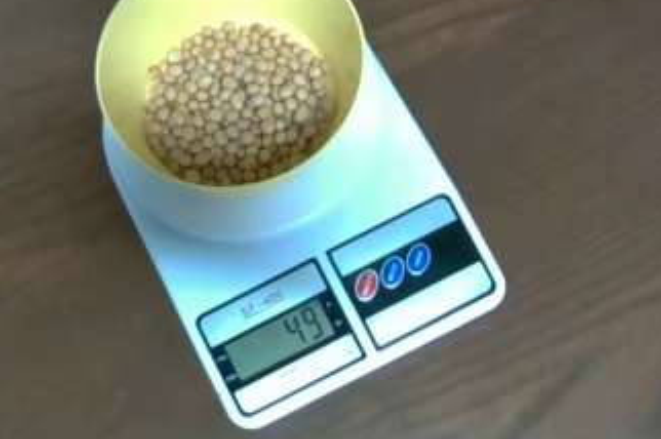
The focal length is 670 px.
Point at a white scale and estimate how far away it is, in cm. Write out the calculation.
Position in the image: (306, 306)
Endpoints: (174, 304), (444, 170)
Span in pixels = √((444 − 174)² + (304 − 170)²) = 301 px
True span ≈ 15.1 cm
Depth = focal length × true span ÷ span in pixels = 670 × 15.1 ÷ 301 = 33.6 cm
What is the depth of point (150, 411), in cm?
34.4
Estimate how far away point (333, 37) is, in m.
0.311
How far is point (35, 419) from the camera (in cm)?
34.8
